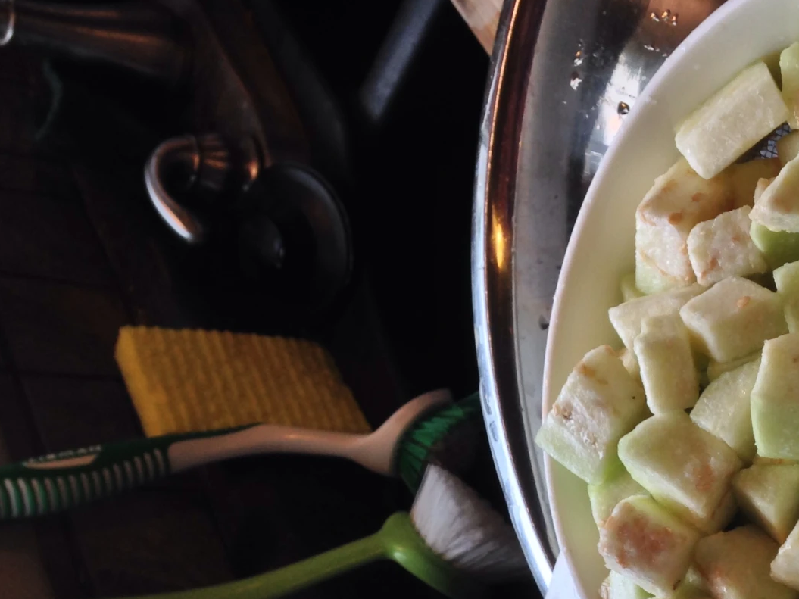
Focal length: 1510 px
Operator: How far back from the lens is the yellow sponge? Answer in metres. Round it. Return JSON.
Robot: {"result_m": 0.66}
